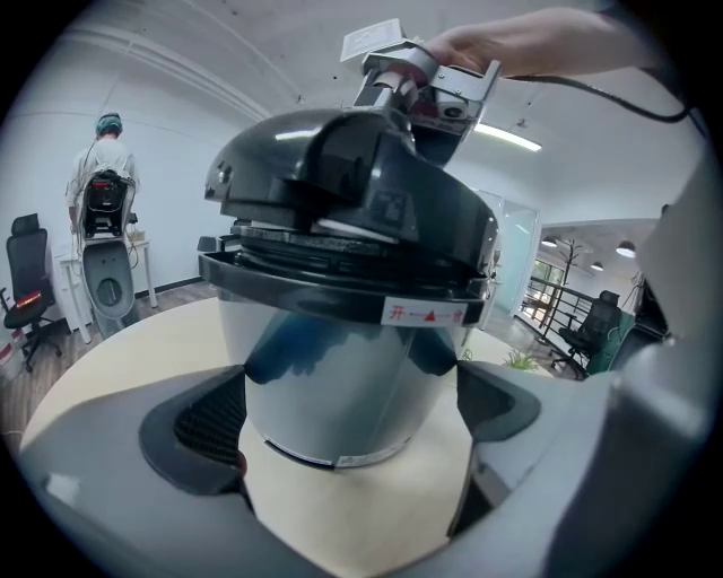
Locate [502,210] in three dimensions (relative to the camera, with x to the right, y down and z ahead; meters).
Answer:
(3.078, -1.646, 2.824)

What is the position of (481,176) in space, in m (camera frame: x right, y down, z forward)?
(2.602, -2.337, 2.749)

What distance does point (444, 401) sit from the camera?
8.87 inches

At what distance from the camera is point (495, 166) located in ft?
8.47

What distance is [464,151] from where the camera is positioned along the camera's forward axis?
2670mm

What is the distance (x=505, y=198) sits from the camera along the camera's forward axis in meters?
2.73

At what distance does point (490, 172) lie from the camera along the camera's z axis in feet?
8.72

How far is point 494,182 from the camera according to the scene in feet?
8.88

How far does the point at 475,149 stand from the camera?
258.3cm

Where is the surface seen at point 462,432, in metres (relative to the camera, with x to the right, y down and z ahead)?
(0.144, 0.202, 0.170)

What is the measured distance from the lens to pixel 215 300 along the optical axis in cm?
42.0

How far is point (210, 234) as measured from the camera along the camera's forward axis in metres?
2.21
